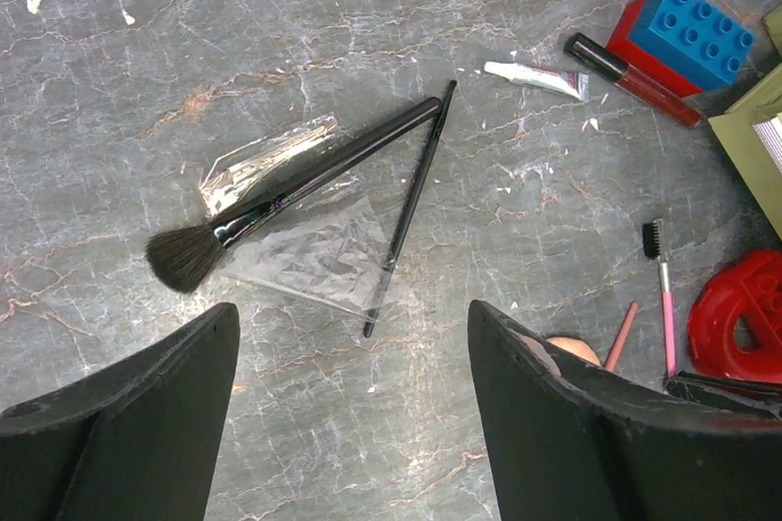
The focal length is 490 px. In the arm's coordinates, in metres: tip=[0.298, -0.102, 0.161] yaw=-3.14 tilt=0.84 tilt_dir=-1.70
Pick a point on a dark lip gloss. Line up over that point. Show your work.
Dark lip gloss: at (589, 53)
Where the gripper would land: (318, 269)
Error right in the image: about 0.166 m
Error up in the image: about 0.131 m
Image right, in the arm's axes = (cos(yaw), sin(yaw)) = (cos(-3.14), sin(-3.14)) = (-1.000, -0.002)
Image up, in the arm's axes = (-sin(yaw), cos(yaw)) = (0.002, -1.000)
Move = error right * image right + error up * image up = 0.166 * (-1.000, -0.002) + 0.131 * (0.002, -1.000) = (-0.166, -0.131) m
Target = tip + move = (0.298, -0.102) + (-0.166, -0.131) = (0.132, -0.233) m
Distance to move = sqrt((-0.166)^2 + (-0.131)^2) = 0.211 m
Lined up before moving (within 0.02 m)? 0.211 >= 0.02, so no
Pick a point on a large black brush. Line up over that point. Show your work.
Large black brush: at (184, 250)
Where the gripper would land: (318, 269)
Error right in the image: about -0.074 m
Error up in the image: about 0.013 m
Image right, in the arm's axes = (cos(yaw), sin(yaw)) = (cos(-3.14), sin(-3.14)) = (-1.000, -0.002)
Image up, in the arm's axes = (-sin(yaw), cos(yaw)) = (0.002, -1.000)
Move = error right * image right + error up * image up = -0.074 * (-1.000, -0.002) + 0.013 * (0.002, -1.000) = (0.074, -0.013) m
Target = tip + move = (0.298, -0.102) + (0.074, -0.013) = (0.372, -0.115) m
Distance to move = sqrt(0.074^2 + (-0.013)^2) = 0.075 m
Lined up before moving (within 0.02 m)? 0.075 >= 0.02, so no
